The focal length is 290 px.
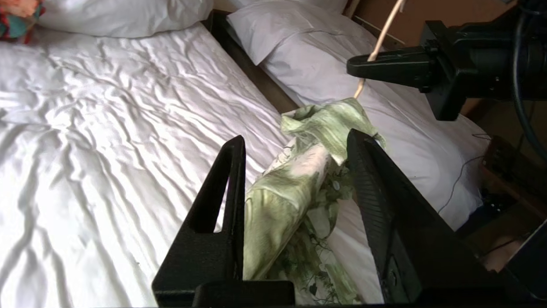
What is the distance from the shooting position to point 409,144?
1.279 m

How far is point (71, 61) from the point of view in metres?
0.703

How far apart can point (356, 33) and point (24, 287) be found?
6.500 ft

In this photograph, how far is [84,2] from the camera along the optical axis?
0.746 m

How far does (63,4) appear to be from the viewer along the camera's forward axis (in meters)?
0.719

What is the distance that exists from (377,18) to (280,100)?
139.1cm

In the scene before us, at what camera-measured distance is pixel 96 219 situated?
46.7 cm

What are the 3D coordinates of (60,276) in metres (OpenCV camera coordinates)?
(-0.292, 0.168, 0.391)

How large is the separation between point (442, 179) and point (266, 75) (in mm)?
1164

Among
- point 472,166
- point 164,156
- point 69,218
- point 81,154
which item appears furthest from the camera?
point 472,166

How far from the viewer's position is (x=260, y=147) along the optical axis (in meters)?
0.780

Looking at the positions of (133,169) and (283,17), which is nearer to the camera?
(133,169)

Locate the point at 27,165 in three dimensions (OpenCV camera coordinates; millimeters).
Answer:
(-410, 19, 475)

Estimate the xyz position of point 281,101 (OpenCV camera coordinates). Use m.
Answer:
(0.051, -0.324, 1.797)

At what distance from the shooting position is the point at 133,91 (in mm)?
722

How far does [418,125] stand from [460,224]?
1.537ft

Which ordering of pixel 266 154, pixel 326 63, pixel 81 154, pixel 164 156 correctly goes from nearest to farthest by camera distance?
pixel 81 154 < pixel 164 156 < pixel 266 154 < pixel 326 63

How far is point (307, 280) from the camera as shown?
547 millimetres

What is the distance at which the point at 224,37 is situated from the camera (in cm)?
184.2

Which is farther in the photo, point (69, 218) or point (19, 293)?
point (69, 218)

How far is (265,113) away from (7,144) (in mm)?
618

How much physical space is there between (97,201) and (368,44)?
184.2 centimetres

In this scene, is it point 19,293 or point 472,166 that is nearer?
point 19,293
